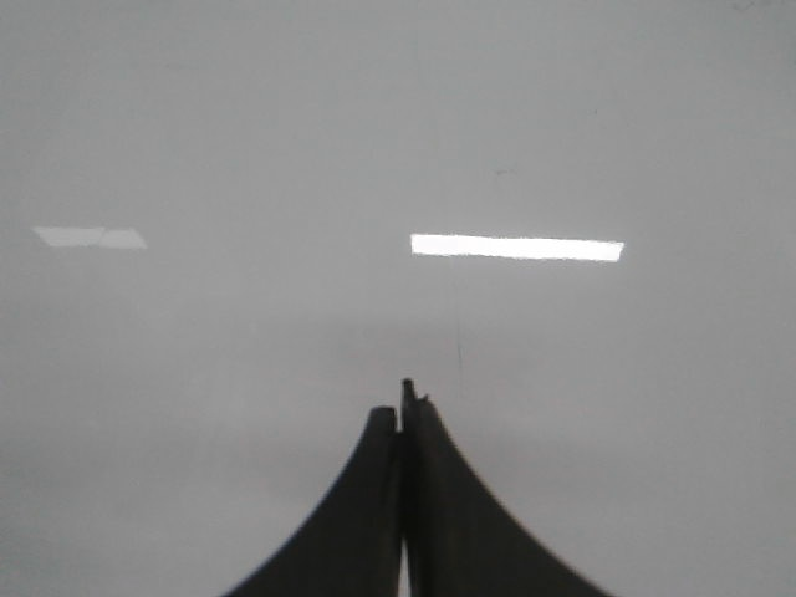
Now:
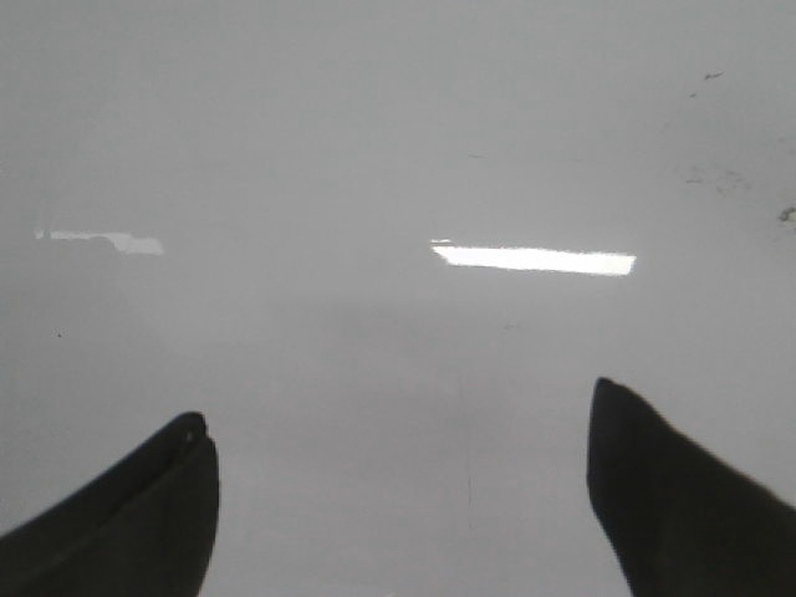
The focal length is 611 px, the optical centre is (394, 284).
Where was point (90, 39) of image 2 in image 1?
out of view
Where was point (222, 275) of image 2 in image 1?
[176, 125]
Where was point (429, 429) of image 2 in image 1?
[413, 289]
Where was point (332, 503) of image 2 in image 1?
[305, 375]
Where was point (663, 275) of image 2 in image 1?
[674, 104]
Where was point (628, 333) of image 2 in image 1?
[635, 172]
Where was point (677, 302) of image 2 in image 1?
[689, 134]
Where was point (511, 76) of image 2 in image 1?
out of view
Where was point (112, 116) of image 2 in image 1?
out of view
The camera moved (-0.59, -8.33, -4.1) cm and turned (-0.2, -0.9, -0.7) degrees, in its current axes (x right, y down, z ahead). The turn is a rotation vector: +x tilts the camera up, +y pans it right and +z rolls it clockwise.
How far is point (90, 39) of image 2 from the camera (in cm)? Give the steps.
Match in image 1: out of view, so can't triangulate
Estimated depth ≈ 39.2 cm
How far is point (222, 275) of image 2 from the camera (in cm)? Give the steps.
Match in image 1: (176, 125)
Lens distortion: small
Corrected for the turn = (176, 125) rotated by (0.2, 0.9, 0.7) degrees = (189, 121)
Parallax in y = 121 - 275 = -154 px
Pixels from centre = 121 - 284 = -163 px
Depth = (focal length · move down - pixels from centre · move ahead) / parallax = (611 · (-8.33) - (-163) · (-4.1)) / (-154) = (-5089.63 - 668.3) / (-154) = -5757.93 / (-154) = 37.4 cm
